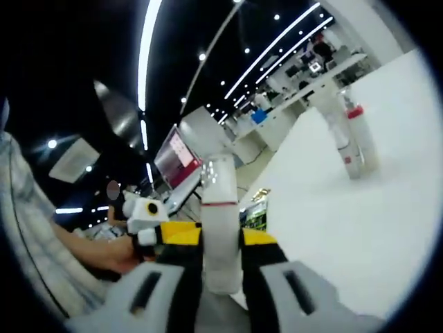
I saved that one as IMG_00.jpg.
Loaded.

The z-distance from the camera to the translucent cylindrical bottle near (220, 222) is 101 mm.
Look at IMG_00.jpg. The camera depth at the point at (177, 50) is 2053 mm.
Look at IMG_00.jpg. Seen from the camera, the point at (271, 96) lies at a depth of 4885 mm.
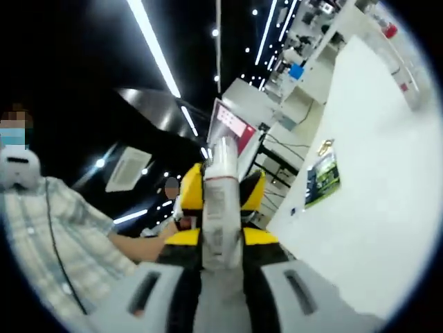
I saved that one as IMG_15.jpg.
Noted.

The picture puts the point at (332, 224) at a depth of 189 mm.
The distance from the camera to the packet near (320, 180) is 308 mm.
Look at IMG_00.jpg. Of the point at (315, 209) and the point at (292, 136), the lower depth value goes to the point at (315, 209).
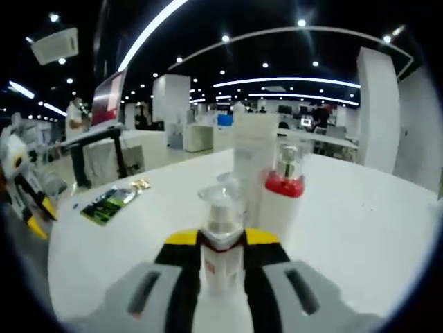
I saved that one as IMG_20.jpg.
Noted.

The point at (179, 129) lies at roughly 4018 mm from the camera.
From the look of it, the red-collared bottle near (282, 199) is 115 mm from the camera.
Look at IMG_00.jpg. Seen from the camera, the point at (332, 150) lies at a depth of 345 mm.
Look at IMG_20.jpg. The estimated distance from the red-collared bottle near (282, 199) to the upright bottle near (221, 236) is 62 mm.
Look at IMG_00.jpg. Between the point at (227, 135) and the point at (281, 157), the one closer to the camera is the point at (281, 157).
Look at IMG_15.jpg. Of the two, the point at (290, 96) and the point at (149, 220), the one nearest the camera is the point at (290, 96).
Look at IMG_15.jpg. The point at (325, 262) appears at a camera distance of 145 mm.
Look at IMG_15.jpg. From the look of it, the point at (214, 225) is 103 mm from the camera.
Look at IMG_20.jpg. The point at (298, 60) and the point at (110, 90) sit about 4218 mm from each other.
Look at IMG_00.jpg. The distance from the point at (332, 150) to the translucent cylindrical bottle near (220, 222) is 423 mm.
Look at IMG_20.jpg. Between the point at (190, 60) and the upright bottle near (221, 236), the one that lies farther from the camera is the point at (190, 60).
